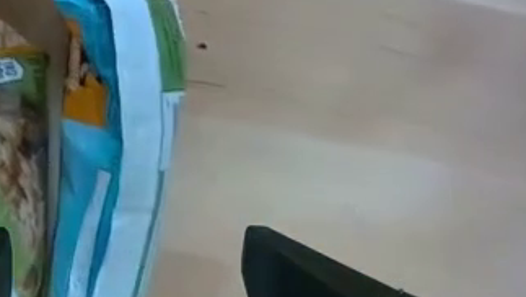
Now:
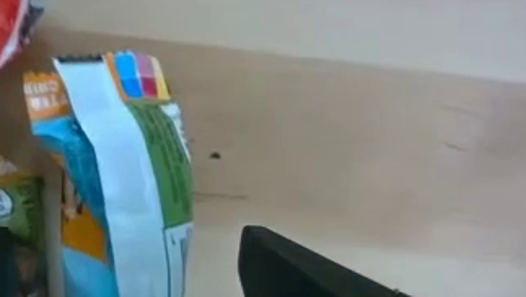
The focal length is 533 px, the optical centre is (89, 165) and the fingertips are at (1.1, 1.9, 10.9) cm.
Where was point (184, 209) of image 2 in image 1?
[179, 79]
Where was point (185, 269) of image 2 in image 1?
[175, 131]
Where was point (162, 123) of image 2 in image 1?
[164, 2]
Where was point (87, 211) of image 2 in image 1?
[91, 80]
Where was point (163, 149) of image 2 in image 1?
[164, 25]
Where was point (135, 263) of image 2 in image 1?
[136, 116]
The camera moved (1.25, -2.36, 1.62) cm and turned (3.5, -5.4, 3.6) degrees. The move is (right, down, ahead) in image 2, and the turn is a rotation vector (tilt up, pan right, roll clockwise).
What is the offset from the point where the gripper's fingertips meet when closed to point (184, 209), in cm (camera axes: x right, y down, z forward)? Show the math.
In image 1: (179, 79)
Lens distortion: small
Corrected for the turn = (179, 79) rotated by (-3.5, 5.4, -3.6) degrees = (226, 104)
Disparity in y = 104 - 209 = -105 px
Pixels from centre = 104 - 165 = -61 px
Depth = (focal length * move down - pixels from centre * move ahead) / disparity = (533 * (-2.36) - (-61) * 1.62) / (-105) = (-1257.88 - (-98.82)) / (-105) = -1159.06 / (-105) = 11.0 cm
Right of the camera = (x - centre x) * depth / focal length = (184 - 89) * 11.0 / 533 = 2.0 cm
Down from the camera = (y - centre y) * depth / focal length = (209 - 165) * 11.0 / 533 = 0.9 cm
From the fingertips = (right, down, depth) - fingertips = (2.0, 0.9, 11.0) - (1.1, 1.9, 10.9) = (0.9, -1.0, 0.1) cm
If I closed now, would that point be between the fingertips? yes
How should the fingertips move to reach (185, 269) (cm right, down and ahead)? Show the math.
In image 1: (175, 131)
Lens distortion: small
Corrected for the turn = (175, 131) rotated by (-3.5, 5.4, -3.6) degrees = (226, 156)
Disparity in y = 156 - 269 = -113 px
Pixels from centre = 156 - 165 = -9 px
Depth = (focal length * move down - pixels from centre * move ahead) / disparity = (533 * (-2.36) - (-9) * 1.62) / (-113) = (-1257.88 - (-14.58)) / (-113) = -1243.3 / (-113) = 11.0 cm
Right of the camera = (x - centre x) * depth / focal length = (185 - 89) * 11.0 / 533 = 2.0 cm
Down from the camera = (y - centre y) * depth / focal length = (269 - 165) * 11.0 / 533 = 2.1 cm
From the fingertips = (right, down, depth) - fingertips = (2.0, 2.1, 11.0) - (1.1, 1.9, 10.9) = (0.9, 0.2, 0.1) cm
If I closed now, would that point be between the fingertips? yes
